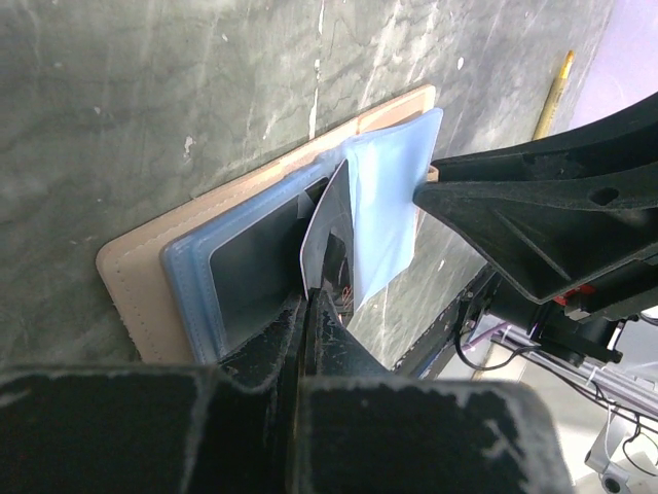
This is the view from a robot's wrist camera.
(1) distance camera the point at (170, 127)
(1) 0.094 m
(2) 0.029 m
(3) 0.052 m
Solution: 1
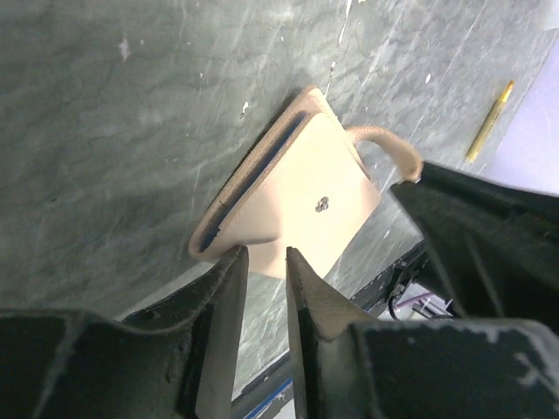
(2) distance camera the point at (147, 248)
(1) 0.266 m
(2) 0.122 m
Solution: 2
